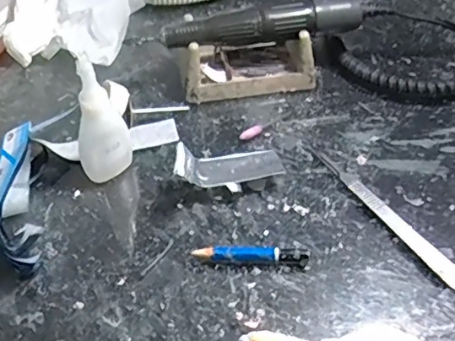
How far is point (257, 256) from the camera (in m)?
0.309
